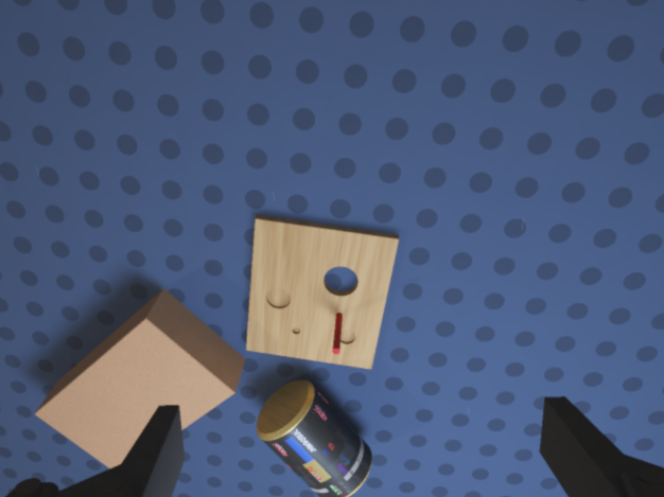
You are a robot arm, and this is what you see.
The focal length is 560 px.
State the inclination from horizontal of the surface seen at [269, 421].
About 90°.
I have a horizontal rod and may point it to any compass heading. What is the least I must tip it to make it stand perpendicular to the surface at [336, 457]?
About 48°.
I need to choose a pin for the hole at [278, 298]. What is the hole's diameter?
About 0.9 inches.
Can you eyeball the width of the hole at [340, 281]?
About 1.3 inches.
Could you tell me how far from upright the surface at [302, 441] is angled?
About 69°.
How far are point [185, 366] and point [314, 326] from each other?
About 5.1 inches.
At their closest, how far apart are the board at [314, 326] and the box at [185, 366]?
About 0.6 inches.
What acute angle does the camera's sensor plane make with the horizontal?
About 28°.
